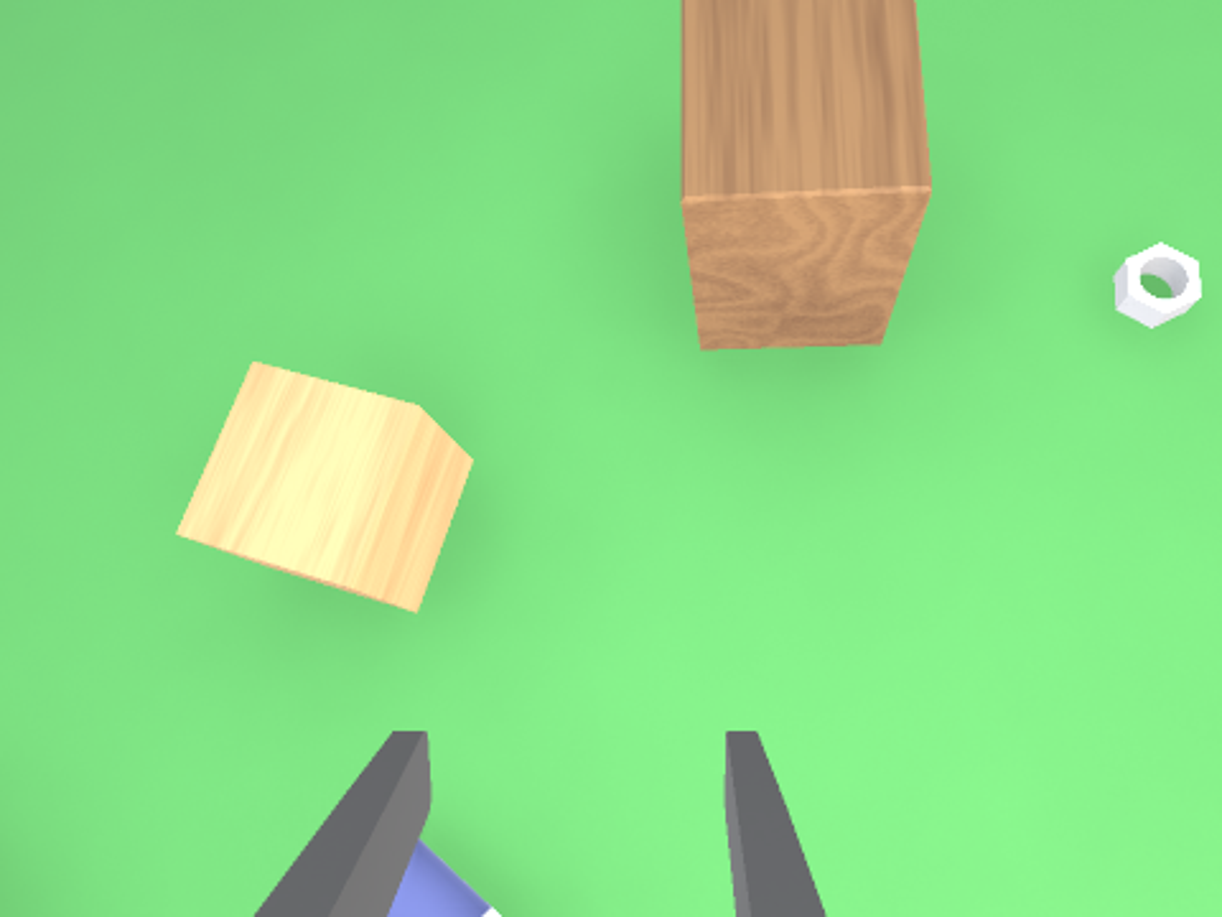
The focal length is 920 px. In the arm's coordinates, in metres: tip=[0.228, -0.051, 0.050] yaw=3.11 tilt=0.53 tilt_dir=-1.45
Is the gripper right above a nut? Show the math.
Nut: pixel (1167, 268)
Spot straight below the gripper: (638, 755)
Error right in the image: about 0.102 m
Error up in the image: about 0.089 m
Image right, in the arm's axes = (cos(yaw), sin(yaw)) = (cos(3.11), sin(3.11)) = (-1.000, 0.032)
Image up, in the arm's axes = (-sin(yaw), cos(yaw)) = (-0.032, -1.000)
Move = error right * image right + error up * image up = 0.102 * (-1.000, 0.032) + 0.089 * (-0.032, -1.000) = (-0.105, -0.086) m
New position = tip + move = (0.228, -0.051) + (-0.105, -0.086) = (0.123, -0.137) m
Length of the move = sqrt((-0.105)^2 + (-0.086)^2) = 0.136 m
Lined up (within 0.02 m)? 0.136 >= 0.02, so no
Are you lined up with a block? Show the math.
Block: pixel (329, 485)
Spot straight below the gripper: (638, 755)
Error right in the image: about -0.047 m
Error up in the image: about 0.042 m
Image right, in the arm's axes = (cos(yaw), sin(yaw)) = (cos(3.11), sin(3.11)) = (-1.000, 0.032)
Image up, in the arm's axes = (-sin(yaw), cos(yaw)) = (-0.032, -1.000)
Move = error right * image right + error up * image up = -0.047 * (-1.000, 0.032) + 0.042 * (-0.032, -1.000) = (0.046, -0.044) m
New position = tip + move = (0.228, -0.051) + (0.046, -0.044) = (0.274, -0.095) m
Length of the move = sqrt(0.046^2 + (-0.044)^2) = 0.064 m
Lined up (within 0.02 m)? 0.064 >= 0.02, so no
